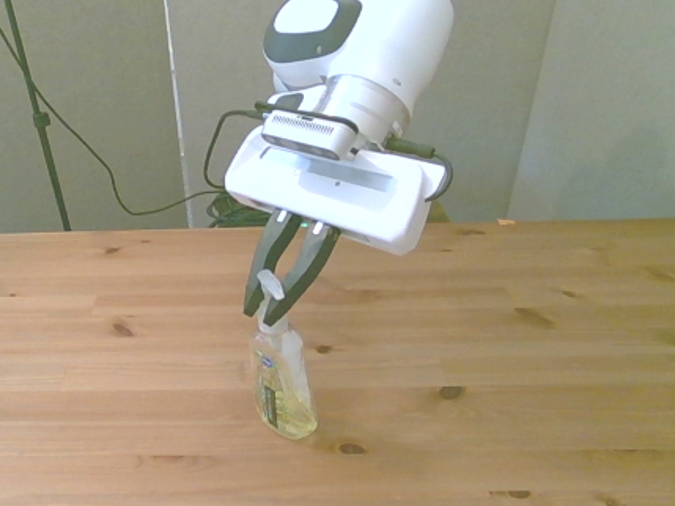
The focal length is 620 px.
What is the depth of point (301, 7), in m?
0.59
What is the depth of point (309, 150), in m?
0.57
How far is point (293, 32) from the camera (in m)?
0.58
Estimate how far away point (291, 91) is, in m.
0.64
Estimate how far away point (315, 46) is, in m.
0.57
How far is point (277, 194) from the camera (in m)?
0.57
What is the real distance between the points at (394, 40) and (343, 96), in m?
0.07
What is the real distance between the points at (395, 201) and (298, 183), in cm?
9.7
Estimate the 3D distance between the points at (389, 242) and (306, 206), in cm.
8.6
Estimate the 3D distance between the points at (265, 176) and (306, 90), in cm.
10.9
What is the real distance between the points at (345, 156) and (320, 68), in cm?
10.2
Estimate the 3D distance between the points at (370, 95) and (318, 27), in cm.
9.0
